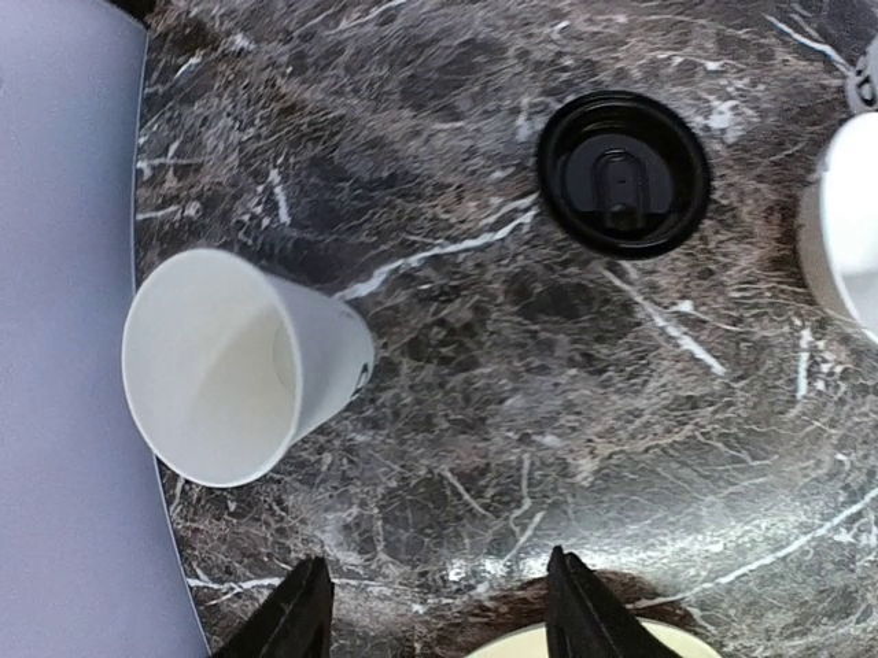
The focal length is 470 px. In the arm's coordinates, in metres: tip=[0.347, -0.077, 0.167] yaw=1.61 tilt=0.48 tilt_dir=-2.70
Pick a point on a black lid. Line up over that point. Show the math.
Black lid: pixel (623, 167)
Going straight down, the gripper lands at: (494, 439)
Gap right in the image ≈ 0.073 m
Gap up in the image ≈ 0.139 m
Image right, in the arm's axes = (cos(yaw), sin(yaw)) = (cos(1.61), sin(1.61)) = (-0.039, 0.999)
Image up, in the arm's axes = (-sin(yaw), cos(yaw)) = (-0.999, -0.039)
Move = gap right * image right + gap up * image up = 0.073 * (-0.039, 0.999) + 0.139 * (-0.999, -0.039) = (-0.142, 0.068) m
New position = tip + move = (0.347, -0.077) + (-0.142, 0.068) = (0.205, -0.009) m
Length of the move = sqrt((-0.142)^2 + 0.068^2) = 0.157 m
Lined up to begin with (within 0.02 m)? 0.157 >= 0.02, so no
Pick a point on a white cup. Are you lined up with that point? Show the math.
White cup: pixel (242, 357)
Going straight down, the gripper lands at: (494, 439)
Gap right in the image ≈ -0.128 m
Gap up in the image ≈ 0.045 m
Image right, in the arm's axes = (cos(yaw), sin(yaw)) = (cos(1.61), sin(1.61)) = (-0.039, 0.999)
Image up, in the arm's axes = (-sin(yaw), cos(yaw)) = (-0.999, -0.039)
Move = gap right * image right + gap up * image up = -0.128 * (-0.039, 0.999) + 0.045 * (-0.999, -0.039) = (-0.040, -0.130) m
New position = tip + move = (0.347, -0.077) + (-0.040, -0.130) = (0.307, -0.207) m
Length of the move = sqrt((-0.040)^2 + (-0.130)^2) = 0.136 m
Lined up (within 0.02 m)? 0.136 >= 0.02, so no
